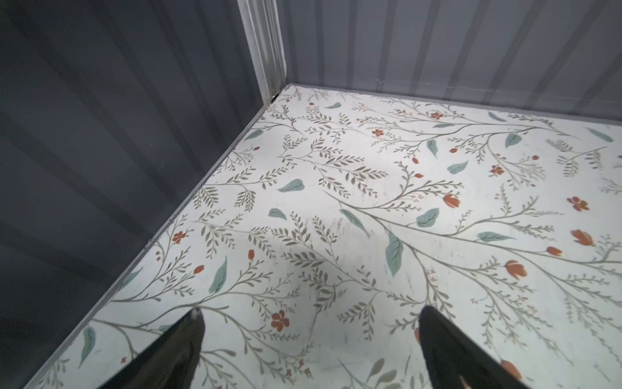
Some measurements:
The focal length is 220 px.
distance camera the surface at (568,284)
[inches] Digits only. 6.9
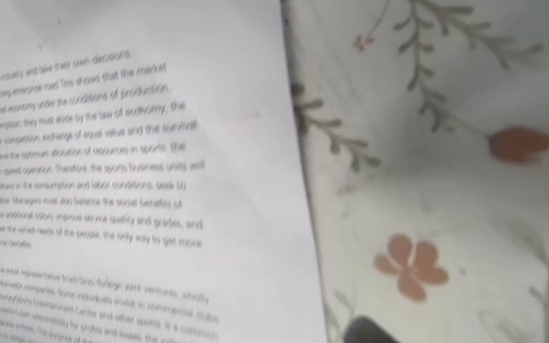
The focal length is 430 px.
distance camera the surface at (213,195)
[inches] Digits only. 5.8
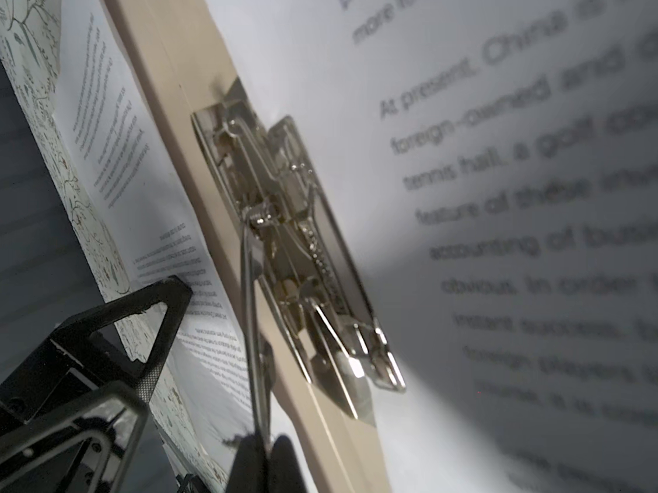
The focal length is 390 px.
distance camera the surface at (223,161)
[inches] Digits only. 4.3
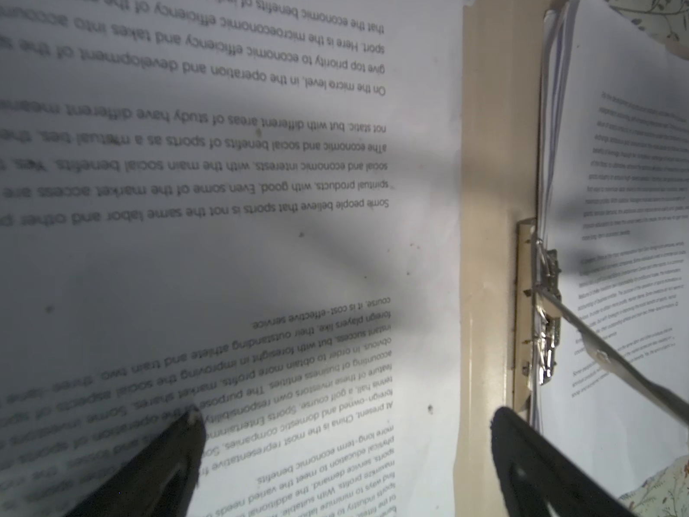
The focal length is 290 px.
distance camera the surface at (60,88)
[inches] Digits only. 2.9
